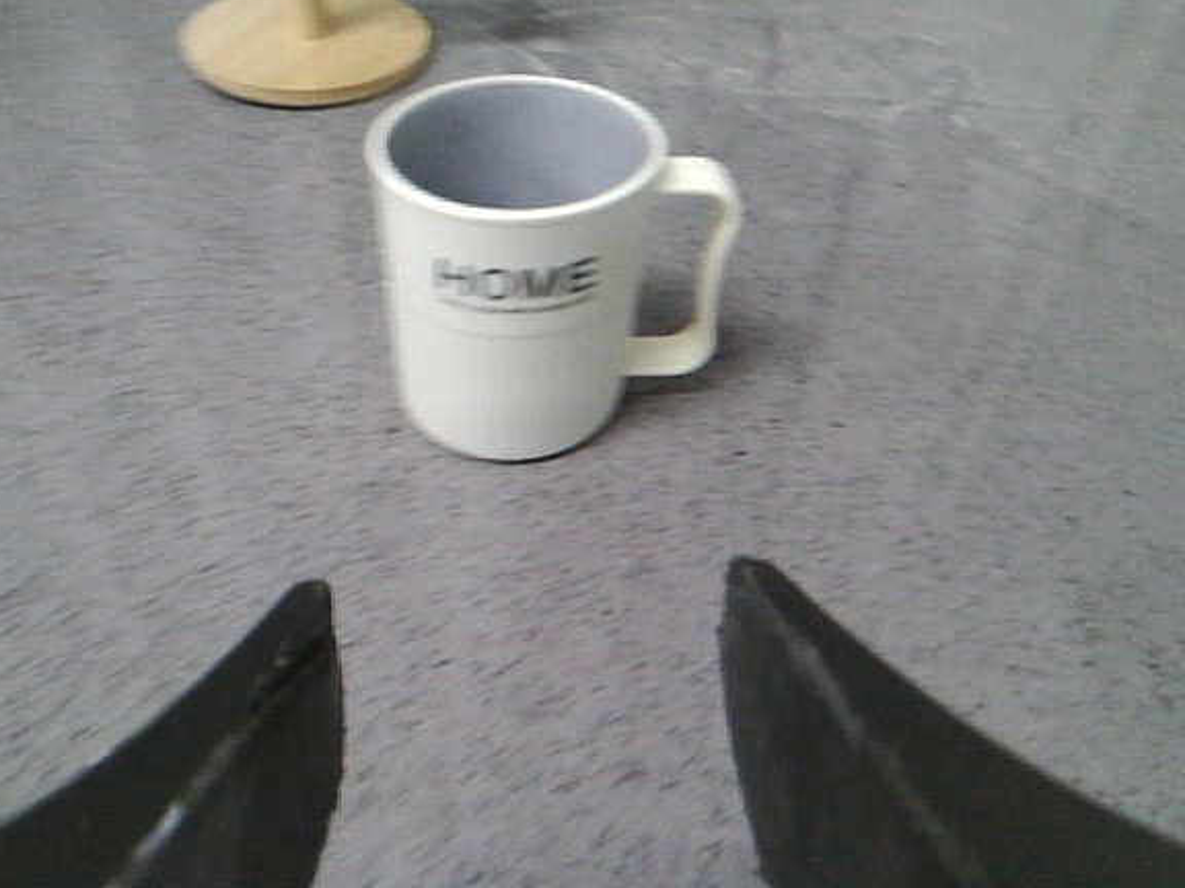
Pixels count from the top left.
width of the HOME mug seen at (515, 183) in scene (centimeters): 10.7
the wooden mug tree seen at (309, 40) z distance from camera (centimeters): 51.8
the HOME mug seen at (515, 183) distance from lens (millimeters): 324
